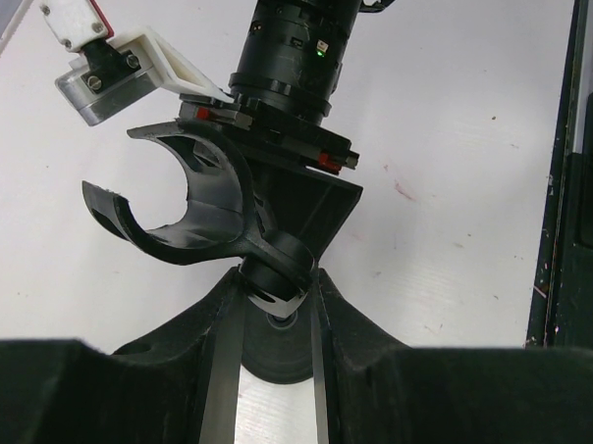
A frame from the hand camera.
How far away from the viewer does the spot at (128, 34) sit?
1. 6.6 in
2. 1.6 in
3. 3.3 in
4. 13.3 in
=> 1.
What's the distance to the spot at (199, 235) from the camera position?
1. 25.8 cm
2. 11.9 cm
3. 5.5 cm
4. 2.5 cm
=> 2.
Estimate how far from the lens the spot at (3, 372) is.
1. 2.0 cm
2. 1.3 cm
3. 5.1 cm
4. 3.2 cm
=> 4.
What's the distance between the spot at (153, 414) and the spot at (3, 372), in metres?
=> 0.026 m
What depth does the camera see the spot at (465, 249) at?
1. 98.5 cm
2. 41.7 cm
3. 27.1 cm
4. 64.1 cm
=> 2.
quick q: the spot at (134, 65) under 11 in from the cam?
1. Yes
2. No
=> 1.
